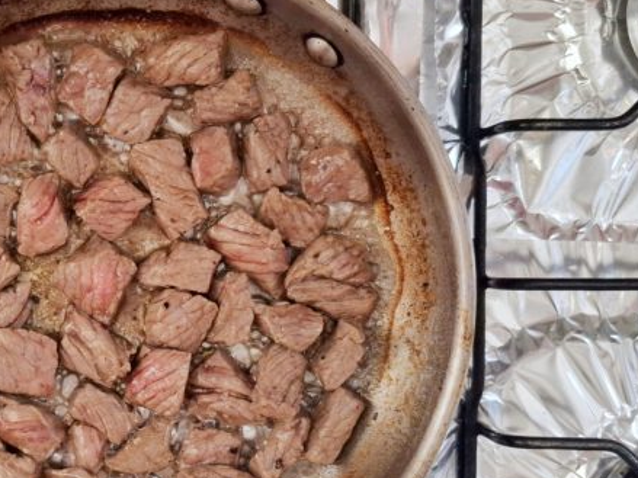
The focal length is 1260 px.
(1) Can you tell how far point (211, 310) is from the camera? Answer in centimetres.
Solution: 53.5 centimetres, roughly.
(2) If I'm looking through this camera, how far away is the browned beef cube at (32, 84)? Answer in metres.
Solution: The camera is 0.529 metres from the browned beef cube at (32, 84).
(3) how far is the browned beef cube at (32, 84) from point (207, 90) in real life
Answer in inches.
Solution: Somewhere around 2.9 inches.
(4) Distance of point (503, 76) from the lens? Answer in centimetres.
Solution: The camera is 55.8 centimetres from point (503, 76).
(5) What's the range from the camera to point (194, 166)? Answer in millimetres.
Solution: Around 532 millimetres.
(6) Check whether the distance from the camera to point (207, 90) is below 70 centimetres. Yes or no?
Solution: Yes
